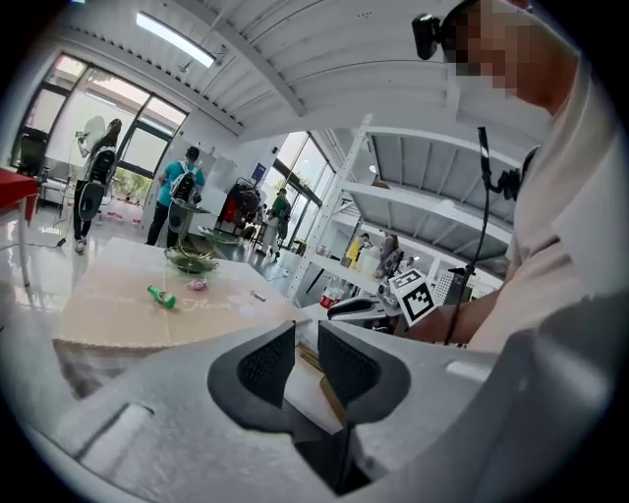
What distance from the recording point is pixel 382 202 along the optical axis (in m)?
0.742

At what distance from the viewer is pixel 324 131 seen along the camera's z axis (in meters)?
4.389

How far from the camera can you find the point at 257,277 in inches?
33.38

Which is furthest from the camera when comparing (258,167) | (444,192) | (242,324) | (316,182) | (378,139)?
(316,182)

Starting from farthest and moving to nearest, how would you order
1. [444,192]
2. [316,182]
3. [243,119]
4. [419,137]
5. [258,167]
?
[316,182]
[258,167]
[243,119]
[444,192]
[419,137]

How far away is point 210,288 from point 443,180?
150.7 cm

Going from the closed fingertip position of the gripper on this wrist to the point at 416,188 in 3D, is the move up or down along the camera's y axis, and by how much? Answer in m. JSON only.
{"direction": "up", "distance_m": 0.580}

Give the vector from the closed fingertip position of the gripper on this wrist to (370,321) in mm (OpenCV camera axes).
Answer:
(95, 75, 130)

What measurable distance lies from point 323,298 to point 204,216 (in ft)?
9.674

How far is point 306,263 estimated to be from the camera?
2.538 feet

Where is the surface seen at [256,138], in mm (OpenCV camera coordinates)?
(-1162, -2318, 2557)

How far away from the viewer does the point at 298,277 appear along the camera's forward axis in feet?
2.560

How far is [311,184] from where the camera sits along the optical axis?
5.605m

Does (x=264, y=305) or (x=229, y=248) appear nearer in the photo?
(x=264, y=305)

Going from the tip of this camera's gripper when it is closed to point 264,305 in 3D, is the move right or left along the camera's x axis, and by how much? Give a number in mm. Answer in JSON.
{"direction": "left", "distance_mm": 207}

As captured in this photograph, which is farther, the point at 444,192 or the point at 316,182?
the point at 316,182

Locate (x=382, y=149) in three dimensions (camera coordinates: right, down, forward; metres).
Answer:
(0.495, -0.700, 0.871)

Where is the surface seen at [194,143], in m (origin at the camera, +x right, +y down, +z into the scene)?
(-2.257, -2.027, 2.036)

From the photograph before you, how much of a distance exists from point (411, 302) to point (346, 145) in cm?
636.3

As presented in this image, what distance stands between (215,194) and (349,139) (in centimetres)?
487.3

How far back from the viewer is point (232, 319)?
0.412 meters

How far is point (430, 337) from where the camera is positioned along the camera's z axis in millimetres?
215

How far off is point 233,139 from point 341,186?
351.4 centimetres

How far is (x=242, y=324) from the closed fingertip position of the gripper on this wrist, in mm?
421

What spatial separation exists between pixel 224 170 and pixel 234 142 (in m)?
0.829

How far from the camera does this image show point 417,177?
94.8 cm

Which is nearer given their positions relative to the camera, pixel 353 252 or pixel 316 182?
pixel 353 252
